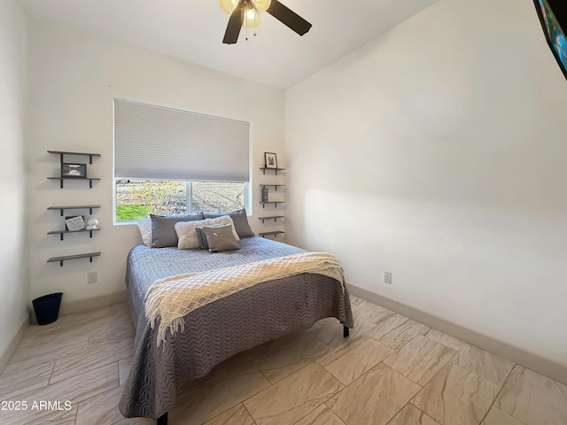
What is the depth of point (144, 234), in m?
2.777
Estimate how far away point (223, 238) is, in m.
2.537
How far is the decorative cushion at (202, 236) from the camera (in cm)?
258.4
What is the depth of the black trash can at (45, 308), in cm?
227.9
